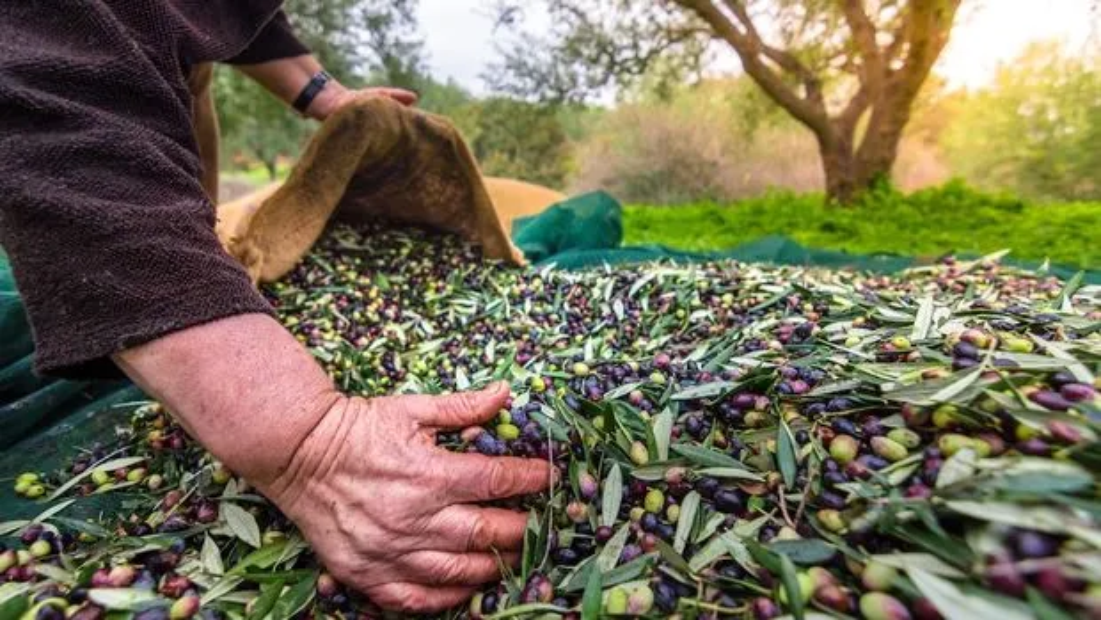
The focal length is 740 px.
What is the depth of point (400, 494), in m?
0.704
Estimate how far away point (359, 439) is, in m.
0.719
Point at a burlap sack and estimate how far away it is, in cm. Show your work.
Position in the image: (366, 185)
Endpoints: (221, 217), (476, 164)
Apparent size = √((476 − 221)² + (217 − 164)²) = 260 px
True size ≈ 50.0 cm
Depth = focal length × true size ÷ apparent size = 740 × 50.0 ÷ 260 = 142.3 cm
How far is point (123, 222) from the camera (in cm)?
68.7
